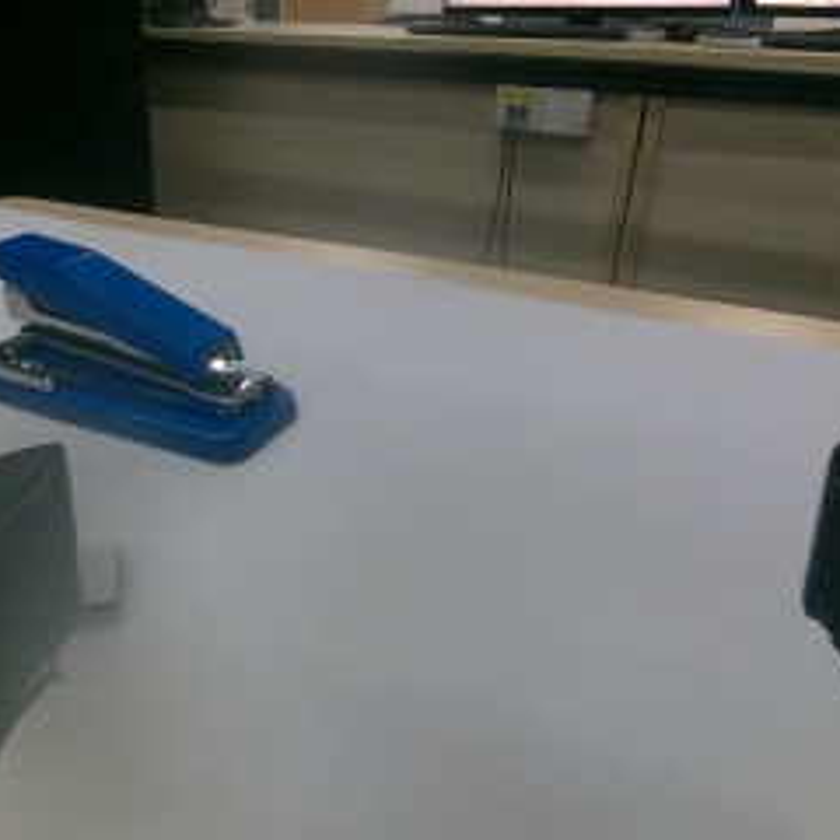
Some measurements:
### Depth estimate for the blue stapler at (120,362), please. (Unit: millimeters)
296 mm

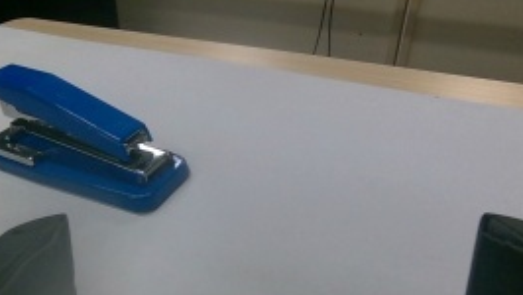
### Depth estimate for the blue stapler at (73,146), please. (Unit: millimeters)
256 mm

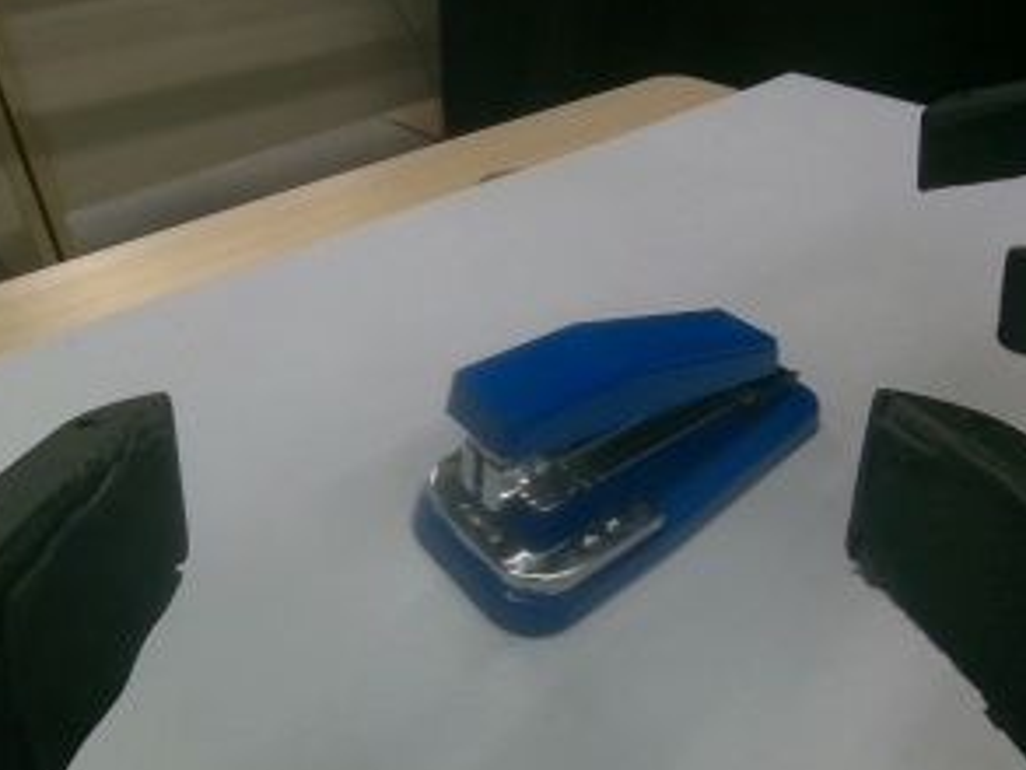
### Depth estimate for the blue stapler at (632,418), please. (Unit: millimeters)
195 mm

